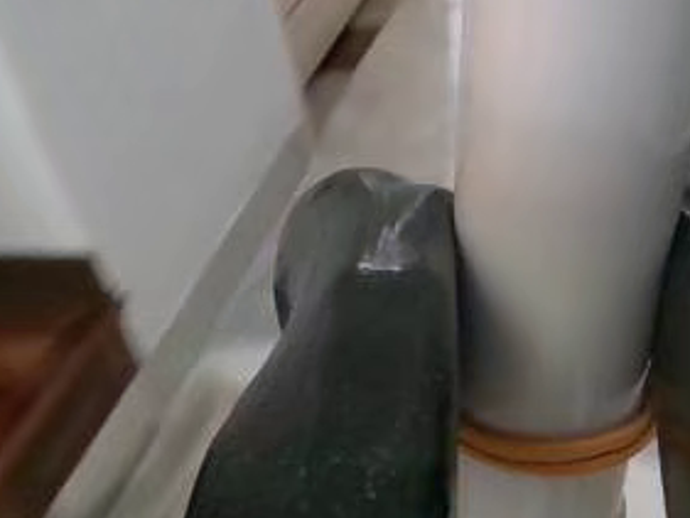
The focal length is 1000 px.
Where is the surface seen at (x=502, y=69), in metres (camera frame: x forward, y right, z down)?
(0.075, 0.012, -0.014)

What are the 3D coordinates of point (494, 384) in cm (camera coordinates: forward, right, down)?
(9.1, 1.4, 1.1)

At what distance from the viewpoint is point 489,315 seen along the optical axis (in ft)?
0.287

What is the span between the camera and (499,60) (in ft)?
0.244

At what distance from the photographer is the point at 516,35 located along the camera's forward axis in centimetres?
7.2

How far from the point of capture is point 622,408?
9.3cm

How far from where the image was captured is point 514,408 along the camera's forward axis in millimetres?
91

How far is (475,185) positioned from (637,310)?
0.019 metres

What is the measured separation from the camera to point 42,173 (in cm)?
104.7

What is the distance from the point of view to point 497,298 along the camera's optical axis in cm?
8.6

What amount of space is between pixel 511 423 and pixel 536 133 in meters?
0.030

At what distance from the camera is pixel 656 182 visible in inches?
3.11

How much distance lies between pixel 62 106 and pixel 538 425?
1.018 metres

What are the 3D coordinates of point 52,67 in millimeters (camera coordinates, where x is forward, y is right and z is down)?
(1031, -288, -193)

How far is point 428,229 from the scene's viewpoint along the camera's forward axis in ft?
0.284
